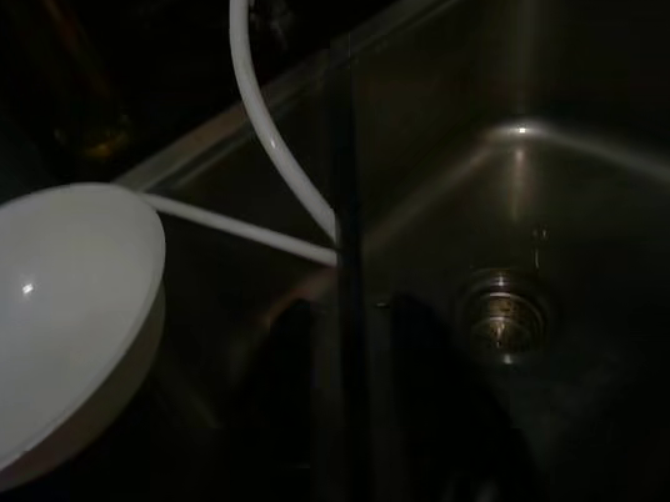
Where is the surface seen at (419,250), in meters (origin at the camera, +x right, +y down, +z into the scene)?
(0.084, -0.002, 0.526)

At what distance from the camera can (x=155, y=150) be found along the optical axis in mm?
386

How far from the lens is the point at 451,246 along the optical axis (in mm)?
525

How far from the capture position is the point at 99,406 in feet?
0.579

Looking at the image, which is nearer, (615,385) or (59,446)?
(59,446)

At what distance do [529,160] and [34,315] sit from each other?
19.84 inches

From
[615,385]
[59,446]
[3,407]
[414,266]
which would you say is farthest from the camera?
[414,266]

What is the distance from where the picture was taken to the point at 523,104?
0.576 m

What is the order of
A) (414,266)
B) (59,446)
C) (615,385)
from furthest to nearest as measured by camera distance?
(414,266)
(615,385)
(59,446)

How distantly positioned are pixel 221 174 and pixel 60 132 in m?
0.128

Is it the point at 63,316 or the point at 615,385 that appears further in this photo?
the point at 615,385

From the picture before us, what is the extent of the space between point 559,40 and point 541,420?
36.8 cm

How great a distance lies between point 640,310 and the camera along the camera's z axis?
0.447m

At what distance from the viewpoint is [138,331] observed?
180 millimetres

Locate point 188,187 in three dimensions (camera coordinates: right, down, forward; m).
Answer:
(-0.112, -0.049, 0.389)

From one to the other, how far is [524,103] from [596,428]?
0.349 m

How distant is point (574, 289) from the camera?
0.474 m

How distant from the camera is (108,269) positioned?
25.5 centimetres

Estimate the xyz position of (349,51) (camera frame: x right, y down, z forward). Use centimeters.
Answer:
(1.2, -17.2, 44.3)

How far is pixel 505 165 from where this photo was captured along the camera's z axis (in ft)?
1.911

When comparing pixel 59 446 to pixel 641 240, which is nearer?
pixel 59 446

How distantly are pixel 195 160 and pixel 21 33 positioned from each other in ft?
0.464

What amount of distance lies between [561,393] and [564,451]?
0.047 m
